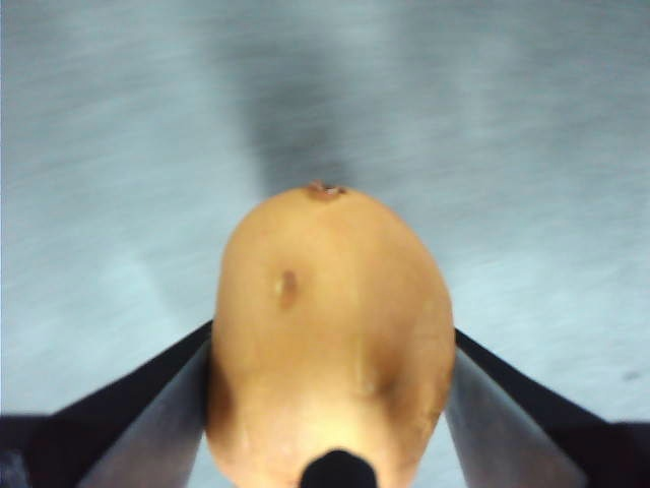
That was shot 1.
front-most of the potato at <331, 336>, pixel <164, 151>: the potato at <331, 336>
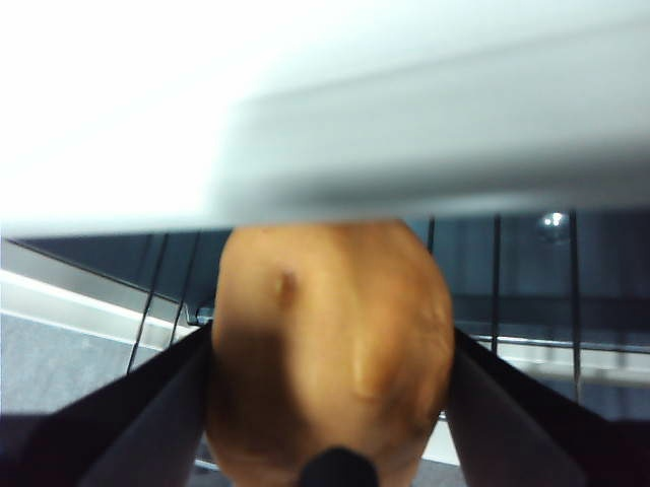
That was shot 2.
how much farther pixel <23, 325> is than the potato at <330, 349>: 303 millimeters
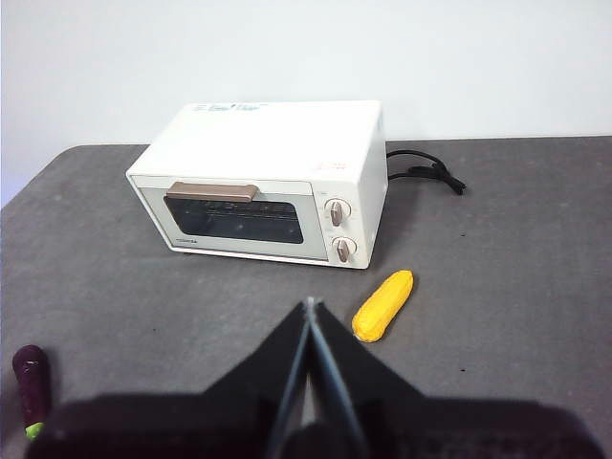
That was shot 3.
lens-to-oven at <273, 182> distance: 586 millimeters
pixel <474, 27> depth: 757 millimeters
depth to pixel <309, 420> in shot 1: 79 millimeters
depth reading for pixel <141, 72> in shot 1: 156 millimeters
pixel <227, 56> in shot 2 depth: 62 millimeters
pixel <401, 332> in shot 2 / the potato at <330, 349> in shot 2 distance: 15 millimeters
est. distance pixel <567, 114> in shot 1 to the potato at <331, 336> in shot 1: 109 millimeters
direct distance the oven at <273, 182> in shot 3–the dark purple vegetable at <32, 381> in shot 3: 440 millimeters
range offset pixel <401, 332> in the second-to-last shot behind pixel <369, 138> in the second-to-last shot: 30 millimeters
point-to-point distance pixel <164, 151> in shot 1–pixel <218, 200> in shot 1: 26 millimeters
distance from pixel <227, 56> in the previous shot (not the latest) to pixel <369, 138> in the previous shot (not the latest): 22 millimeters
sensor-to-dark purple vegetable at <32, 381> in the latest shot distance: 607 millimeters
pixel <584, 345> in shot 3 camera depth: 556 millimeters
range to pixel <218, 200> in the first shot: 172 millimeters
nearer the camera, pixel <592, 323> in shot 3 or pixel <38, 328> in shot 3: pixel <592, 323> in shot 3
